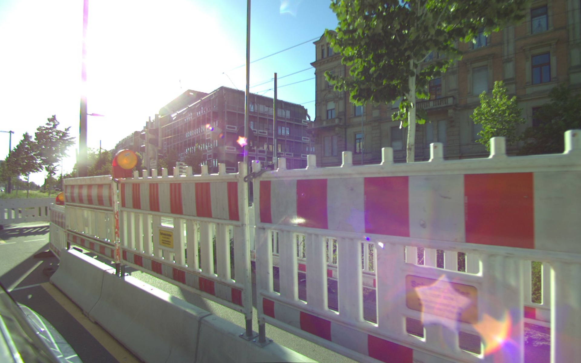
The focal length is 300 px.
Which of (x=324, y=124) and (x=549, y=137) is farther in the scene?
(x=324, y=124)

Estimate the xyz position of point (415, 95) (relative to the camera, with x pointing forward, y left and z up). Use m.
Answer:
(4.13, -1.77, 1.13)

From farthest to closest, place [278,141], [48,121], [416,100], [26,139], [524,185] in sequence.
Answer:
[278,141], [26,139], [48,121], [416,100], [524,185]

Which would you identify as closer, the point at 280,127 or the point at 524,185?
the point at 524,185

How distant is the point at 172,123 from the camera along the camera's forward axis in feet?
251

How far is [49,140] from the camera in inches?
769

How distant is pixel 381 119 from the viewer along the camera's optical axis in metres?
30.7

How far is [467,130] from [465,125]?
1.65 feet

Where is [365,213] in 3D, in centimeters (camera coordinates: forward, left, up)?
(1528, -402, -163)

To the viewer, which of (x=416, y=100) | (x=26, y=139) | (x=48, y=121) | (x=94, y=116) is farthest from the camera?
(x=26, y=139)

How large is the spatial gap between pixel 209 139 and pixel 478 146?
46.7 metres

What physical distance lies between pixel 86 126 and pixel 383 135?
25618 millimetres

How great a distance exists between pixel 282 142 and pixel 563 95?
53977 mm

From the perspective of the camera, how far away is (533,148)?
18916mm

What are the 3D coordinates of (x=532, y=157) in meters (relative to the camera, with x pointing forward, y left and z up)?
(22.78, -18.61, 1.72)

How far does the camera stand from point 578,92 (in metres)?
20.9

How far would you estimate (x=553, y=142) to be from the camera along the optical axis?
1836 cm

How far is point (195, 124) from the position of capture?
2554 inches

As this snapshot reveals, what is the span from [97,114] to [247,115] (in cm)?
1078

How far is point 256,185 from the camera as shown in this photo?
64831 millimetres

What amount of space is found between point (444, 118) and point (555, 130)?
32.3 feet

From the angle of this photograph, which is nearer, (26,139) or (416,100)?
(416,100)

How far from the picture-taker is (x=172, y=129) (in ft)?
251
